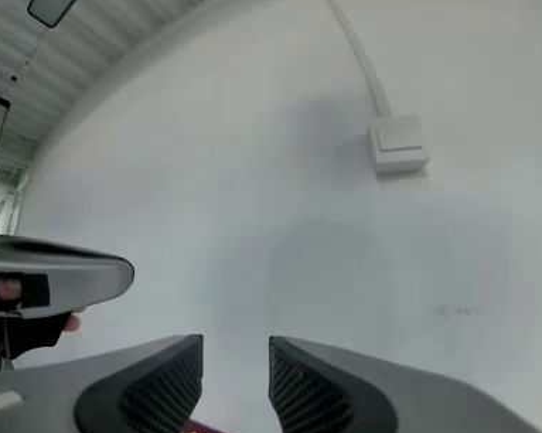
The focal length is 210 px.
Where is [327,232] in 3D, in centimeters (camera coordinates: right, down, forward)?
(9.3, 2.6, 35.0)

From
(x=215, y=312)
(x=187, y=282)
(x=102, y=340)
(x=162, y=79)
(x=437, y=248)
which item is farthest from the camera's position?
(x=162, y=79)

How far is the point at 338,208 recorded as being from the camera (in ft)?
1.16

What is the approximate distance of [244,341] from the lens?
0.35 meters

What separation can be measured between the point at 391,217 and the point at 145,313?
1.851 ft

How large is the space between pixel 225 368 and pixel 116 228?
51.8 centimetres

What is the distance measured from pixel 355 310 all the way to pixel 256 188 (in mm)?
276

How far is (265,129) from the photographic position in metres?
0.44

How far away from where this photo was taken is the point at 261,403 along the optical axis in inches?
11.96

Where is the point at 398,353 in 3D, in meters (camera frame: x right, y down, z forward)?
(0.196, 0.197, 0.266)

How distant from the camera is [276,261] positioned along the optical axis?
0.37 m

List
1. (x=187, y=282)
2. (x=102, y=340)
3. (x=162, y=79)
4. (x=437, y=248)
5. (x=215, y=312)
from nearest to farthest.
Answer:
(x=437, y=248) < (x=215, y=312) < (x=187, y=282) < (x=102, y=340) < (x=162, y=79)

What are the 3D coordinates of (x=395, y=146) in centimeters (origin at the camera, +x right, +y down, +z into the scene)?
(19.0, -10.6, 30.4)

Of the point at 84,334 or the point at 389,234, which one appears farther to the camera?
the point at 84,334

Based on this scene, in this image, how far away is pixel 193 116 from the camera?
21.39 inches

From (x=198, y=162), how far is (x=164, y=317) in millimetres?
378

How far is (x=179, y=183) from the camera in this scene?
1.632 feet

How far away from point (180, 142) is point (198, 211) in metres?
0.23

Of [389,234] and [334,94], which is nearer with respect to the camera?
[389,234]

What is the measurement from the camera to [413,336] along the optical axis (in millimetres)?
265

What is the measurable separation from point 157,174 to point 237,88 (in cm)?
31.5

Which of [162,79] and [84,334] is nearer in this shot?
[84,334]

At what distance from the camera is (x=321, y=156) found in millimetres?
386
